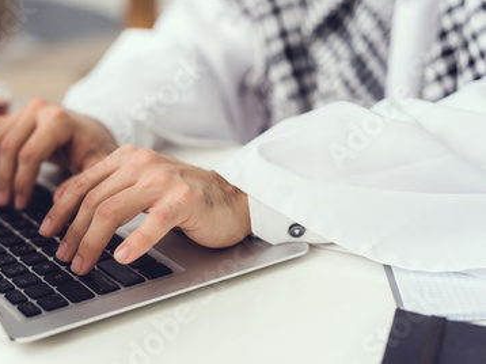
Question: how far away is the keyboard key located at <121, 272> from the camera in this shot
Use a full sentence.
Answer: The distance from the camera to the keyboard key located at <121, 272> is 85.9 centimeters.

Question: Of the spot at <143, 19> and the spot at <205, 264>, which sits deeper in the scene? Use a full sentence.
Answer: Seen from the camera, of the spot at <143, 19> and the spot at <205, 264> the further one is the spot at <143, 19>.

Question: From where this photo was taken, how far away is the laptop keyboard located at <27, 249>? Use a full sentence.
Answer: The z-distance from the camera to the laptop keyboard located at <27, 249> is 89.8 centimeters.

Question: How distant is the shirt cuff located at <278, 226> from the laptop keyboard located at <27, 249>? Use a full sentence.
Answer: The laptop keyboard located at <27, 249> and the shirt cuff located at <278, 226> are 19.6 centimeters apart.

Question: From the camera, how far is the shirt cuff located at <278, 226>? Use a full sentence.
Answer: Seen from the camera, the shirt cuff located at <278, 226> lies at a depth of 90.1 centimeters.

Question: How far off is the spot at <251, 231> from whoever took this picture? Use a full sentence.
Answer: In camera coordinates, the spot at <251, 231> has a depth of 90.5 centimeters.

